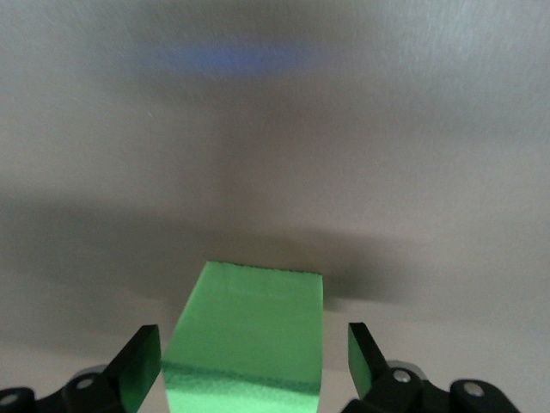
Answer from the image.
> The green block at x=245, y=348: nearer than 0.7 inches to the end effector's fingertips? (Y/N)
N
